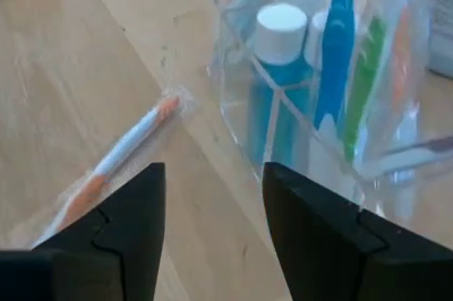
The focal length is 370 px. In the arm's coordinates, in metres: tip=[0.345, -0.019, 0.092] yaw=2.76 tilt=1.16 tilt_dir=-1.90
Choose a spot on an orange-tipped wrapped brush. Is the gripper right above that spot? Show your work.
Orange-tipped wrapped brush: pixel (111, 163)
Going straight down, the gripper lands at: (223, 296)
Offset right in the picture: about -0.060 m
Offset up in the picture: about 0.073 m
Picture right, in the arm's axes = (cos(yaw), sin(yaw)) = (cos(2.76), sin(2.76)) = (-0.928, 0.372)
Picture up, in the arm's axes = (-sin(yaw), cos(yaw)) = (-0.372, -0.928)
Move = offset right * picture right + offset up * picture up = -0.060 * (-0.928, 0.372) + 0.073 * (-0.372, -0.928) = (0.029, -0.090) m
Goal = tip + move = (0.345, -0.019) + (0.029, -0.090) = (0.374, -0.109) m
Length of the move = sqrt(0.029^2 + (-0.090)^2) = 0.095 m
Lined up (within 0.02 m)? 0.095 >= 0.02, so no
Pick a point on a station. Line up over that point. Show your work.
Station: pixel (325, 67)
Going straight down, the gripper lands at: (223, 296)
Offset right in the picture: about 0.048 m
Offset up in the picture: about 0.053 m
Picture right, in the arm's axes = (cos(yaw), sin(yaw)) = (cos(2.76), sin(2.76)) = (-0.928, 0.372)
Picture up, in the arm's axes = (-sin(yaw), cos(yaw)) = (-0.372, -0.928)
Move = offset right * picture right + offset up * picture up = 0.048 * (-0.928, 0.372) + 0.053 * (-0.372, -0.928) = (-0.064, -0.031) m
Goal = tip + move = (0.345, -0.019) + (-0.064, -0.031) = (0.281, -0.050) m
Length of the move = sqrt((-0.064)^2 + (-0.031)^2) = 0.071 m
Lined up to begin with (within 0.02 m)? 0.071 >= 0.02, so no
